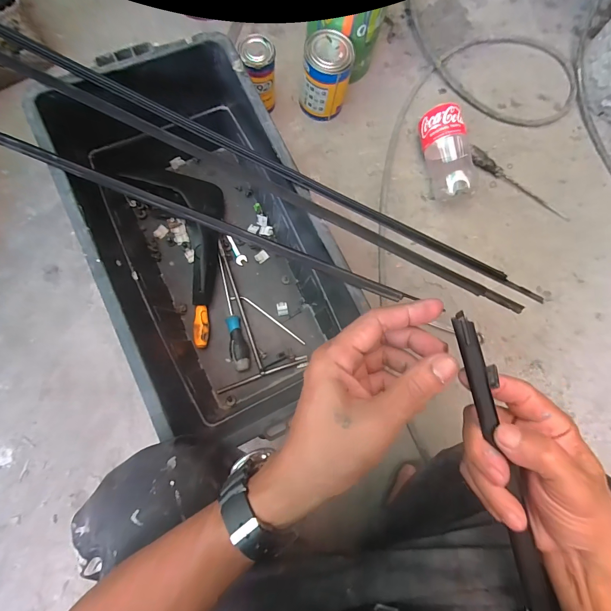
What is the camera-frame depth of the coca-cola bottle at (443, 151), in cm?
73.7
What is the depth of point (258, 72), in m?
0.66
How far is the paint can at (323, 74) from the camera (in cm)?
72.3
